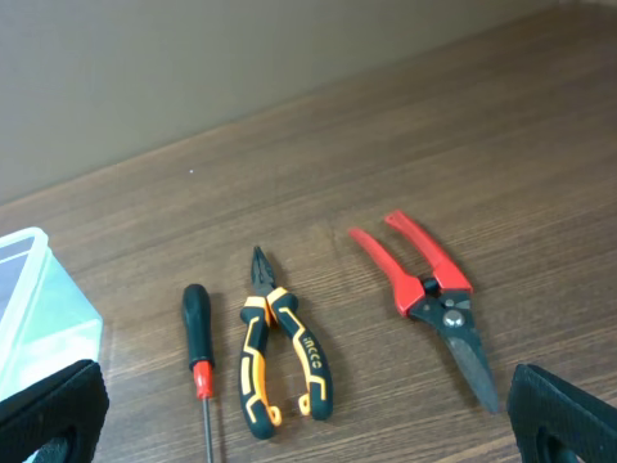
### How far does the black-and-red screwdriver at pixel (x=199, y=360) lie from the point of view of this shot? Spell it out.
eleven inches

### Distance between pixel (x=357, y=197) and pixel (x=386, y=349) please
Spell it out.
seven inches

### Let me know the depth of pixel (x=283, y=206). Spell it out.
sixteen inches

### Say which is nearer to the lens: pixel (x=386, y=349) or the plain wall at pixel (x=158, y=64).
pixel (x=386, y=349)

